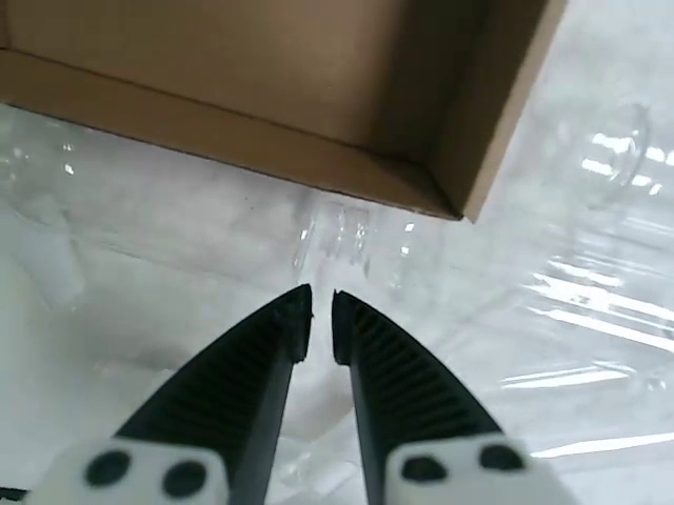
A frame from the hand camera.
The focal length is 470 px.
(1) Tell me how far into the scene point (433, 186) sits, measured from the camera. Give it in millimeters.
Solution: around 140 mm
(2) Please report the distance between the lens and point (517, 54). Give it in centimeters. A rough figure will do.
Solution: around 11 cm
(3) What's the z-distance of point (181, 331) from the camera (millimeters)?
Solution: around 194 mm
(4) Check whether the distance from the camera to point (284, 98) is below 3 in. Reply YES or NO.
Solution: NO
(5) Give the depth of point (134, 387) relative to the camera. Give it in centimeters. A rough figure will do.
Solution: around 20 cm
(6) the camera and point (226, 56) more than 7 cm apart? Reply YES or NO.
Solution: YES
